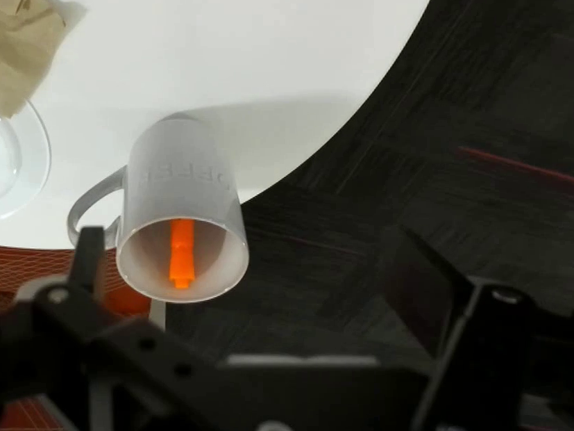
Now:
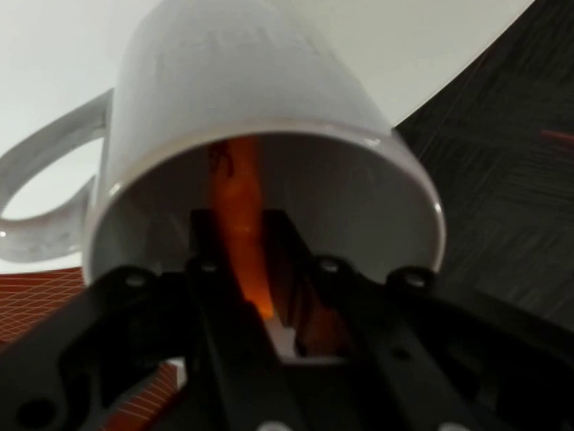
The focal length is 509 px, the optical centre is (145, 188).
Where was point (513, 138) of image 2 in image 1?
[435, 151]
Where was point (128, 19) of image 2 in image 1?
[133, 129]
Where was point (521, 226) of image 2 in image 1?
[439, 221]
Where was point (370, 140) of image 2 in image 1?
[215, 220]
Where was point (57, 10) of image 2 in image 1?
[98, 123]
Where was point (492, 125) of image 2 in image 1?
[418, 139]
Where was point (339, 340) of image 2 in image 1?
on the gripper
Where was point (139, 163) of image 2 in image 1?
[138, 223]
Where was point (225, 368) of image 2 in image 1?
on the gripper
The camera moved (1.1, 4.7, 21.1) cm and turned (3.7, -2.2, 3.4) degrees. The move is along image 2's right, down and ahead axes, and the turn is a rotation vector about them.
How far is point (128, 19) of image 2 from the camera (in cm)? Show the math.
Same point in image 1: (133, 129)
Lens distortion: small
Without the rotation = (133, 129) rotated by (-3.7, 2.2, -3.4) degrees = (150, 162)
Parallax in y = 162 - 19 = 143 px
Pixels from centre = 162 - 188 = -26 px
Depth = (focal length × move down - pixels from centre × move ahead) / parallax = (509 × 4.7 - (-26) × 21.1) / 143 = (2392.3 - (-548.6)) / 143 = 2940.9 / 143 = 20.6 cm
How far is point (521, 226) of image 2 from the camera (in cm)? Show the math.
Same point in image 1: (439, 221)
Lens distortion: small
Without the rotation = (439, 221) rotated by (-3.7, 2.2, -3.4) degrees = (470, 237)
Parallax in x = 470 - 521 = -51 px
Pixels from centre = 470 - 145 = 325 px
Depth = (focal length × move right - pixels from centre × move ahead) / parallax = (509 × 1.1 - 325 × 21.1) / (-51) = (559.9 - 6857.5) / (-51) = -6297.6 / (-51) = 123.5 cm
